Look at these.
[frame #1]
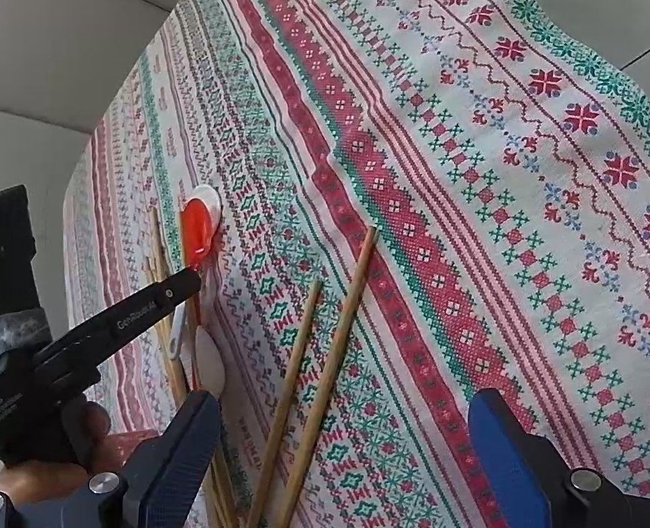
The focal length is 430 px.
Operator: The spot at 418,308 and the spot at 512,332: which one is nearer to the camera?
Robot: The spot at 512,332.
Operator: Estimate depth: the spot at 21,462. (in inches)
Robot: Roughly 5.7 inches.
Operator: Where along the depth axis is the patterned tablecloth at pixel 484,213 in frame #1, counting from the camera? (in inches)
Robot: Roughly 7.3 inches.
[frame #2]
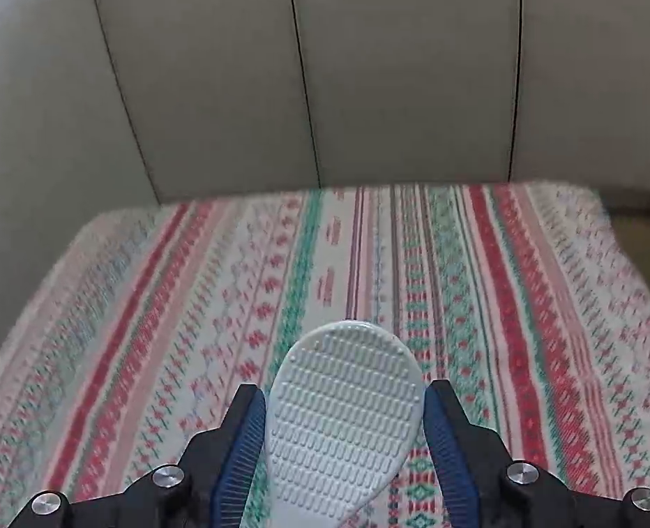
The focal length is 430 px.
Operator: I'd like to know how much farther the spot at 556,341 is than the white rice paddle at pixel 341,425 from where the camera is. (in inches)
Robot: Roughly 6.4 inches.
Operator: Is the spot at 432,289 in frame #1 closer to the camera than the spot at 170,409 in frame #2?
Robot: Yes.
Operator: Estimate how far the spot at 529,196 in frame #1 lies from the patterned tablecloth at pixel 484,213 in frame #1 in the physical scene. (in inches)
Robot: Roughly 0.9 inches.
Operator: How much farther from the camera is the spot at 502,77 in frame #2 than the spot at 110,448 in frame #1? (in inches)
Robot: 20.9 inches.
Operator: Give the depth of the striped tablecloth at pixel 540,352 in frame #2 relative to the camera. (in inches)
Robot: Roughly 10.8 inches.
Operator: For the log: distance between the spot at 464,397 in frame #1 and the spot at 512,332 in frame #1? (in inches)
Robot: Roughly 1.5 inches.
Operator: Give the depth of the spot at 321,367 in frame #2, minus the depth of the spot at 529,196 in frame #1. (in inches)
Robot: -1.9 inches.
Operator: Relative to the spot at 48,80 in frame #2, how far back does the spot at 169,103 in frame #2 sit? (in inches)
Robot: Roughly 9.7 inches.
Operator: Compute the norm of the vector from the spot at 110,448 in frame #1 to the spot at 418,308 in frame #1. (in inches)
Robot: Roughly 6.8 inches.
